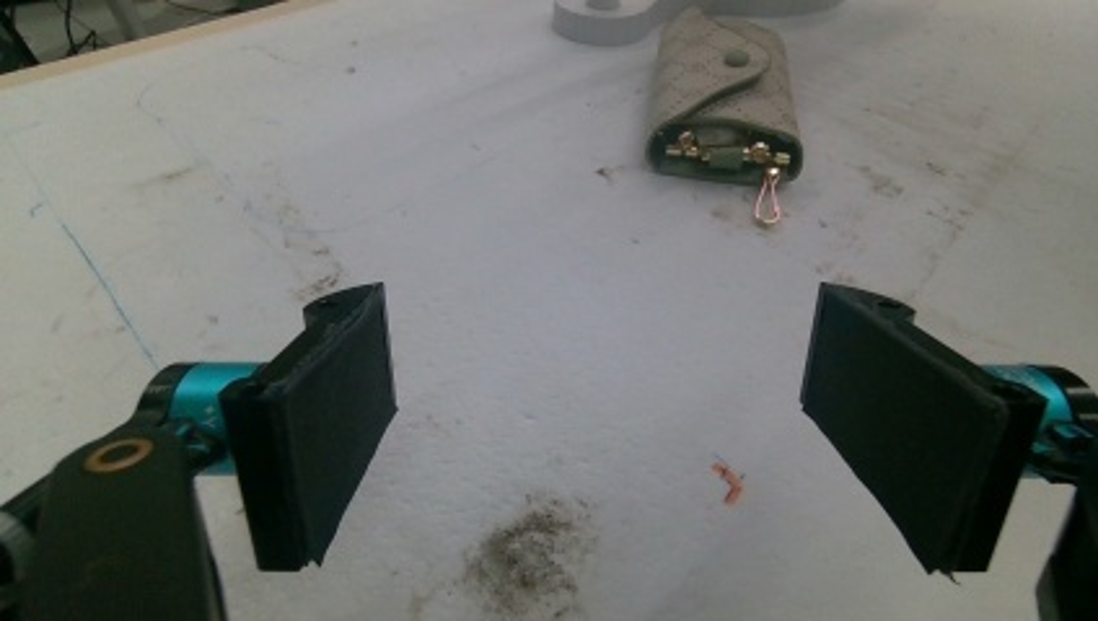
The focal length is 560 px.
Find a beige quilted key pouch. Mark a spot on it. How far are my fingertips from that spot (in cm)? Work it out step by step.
Where the fingertips would meet: at (597, 347), depth ≈ 11.4 cm
Beige quilted key pouch: at (721, 122), depth ≈ 22.0 cm
Forward = object depth − fingertip depth = 22.0 − 11.4 = 10.6 cm
Right of the fingertips ≈ 5.8 cm
Down from the fingertips ≈ -8.1 cm
Total distance = √(forward² + right² + down²) = √(10.6² + 5.8² + (-8.1)²) = 14.5 cm
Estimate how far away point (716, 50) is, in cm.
24.6
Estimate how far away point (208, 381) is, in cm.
7.9
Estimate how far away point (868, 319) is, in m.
0.09
